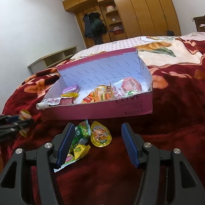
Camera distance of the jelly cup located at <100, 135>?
17.9 cm.
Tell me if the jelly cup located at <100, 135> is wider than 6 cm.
No.
